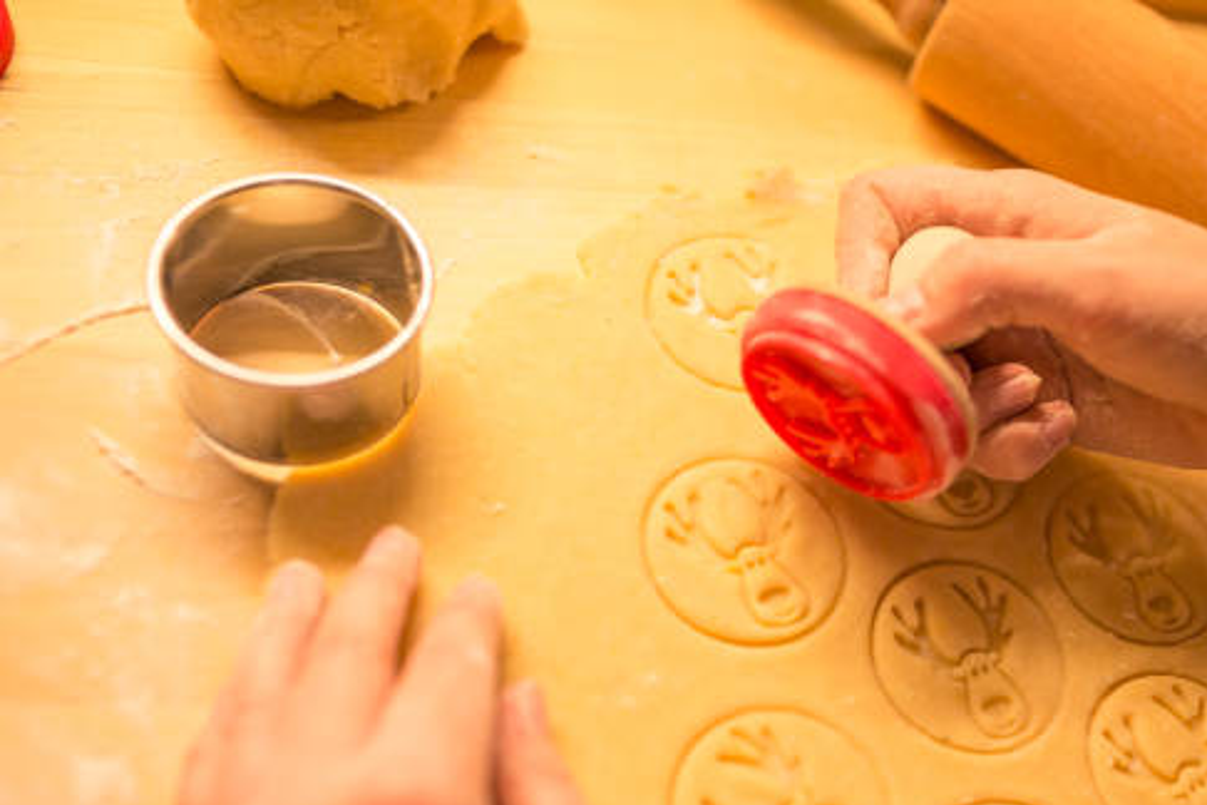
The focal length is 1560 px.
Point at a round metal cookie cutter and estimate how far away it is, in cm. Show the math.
Position in the image: (291, 254)
Opposite edges: (271, 175), (311, 465)
Apparent span = sqrt((311 - 271)^2 + (465 - 175)^2) = 293 px
Actual span ≈ 7.8 cm
Distance from the camera = focal length * actual span / apparent span = 1560 * 7.8 / 293 = 41.5 cm
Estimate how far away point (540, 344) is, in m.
0.454
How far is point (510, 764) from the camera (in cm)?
36.4
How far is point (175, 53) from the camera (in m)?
0.492
